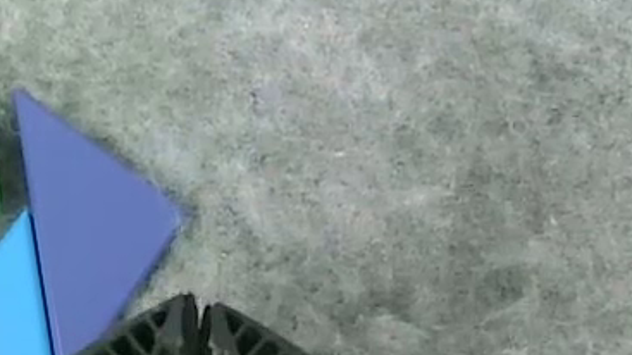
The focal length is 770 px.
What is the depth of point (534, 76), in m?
0.209
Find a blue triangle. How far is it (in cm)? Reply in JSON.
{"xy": [105, 224], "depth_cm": 17.0}
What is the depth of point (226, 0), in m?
0.198
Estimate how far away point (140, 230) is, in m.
0.172
